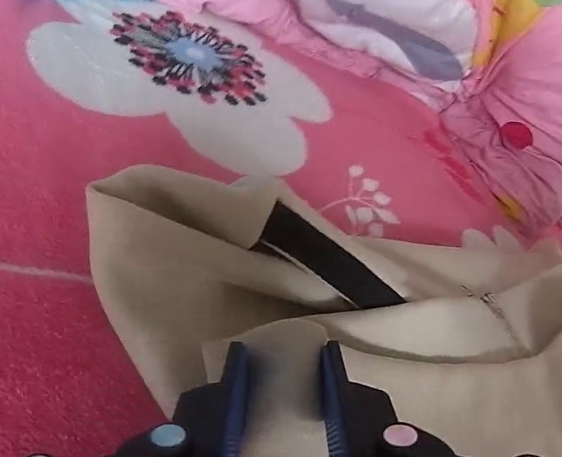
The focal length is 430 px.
The camera is separated from the spot at pixel column 388, row 115 by 0.47 meters.
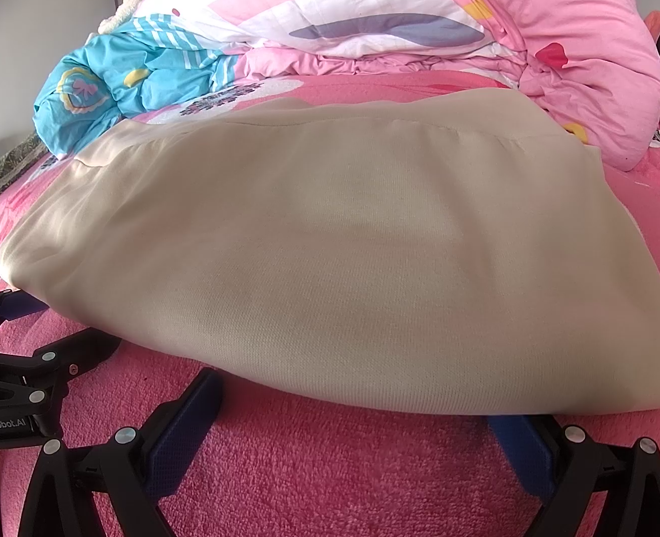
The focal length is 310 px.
The camera is separated from the spot at pixel column 305, row 215 by 0.12 meters.
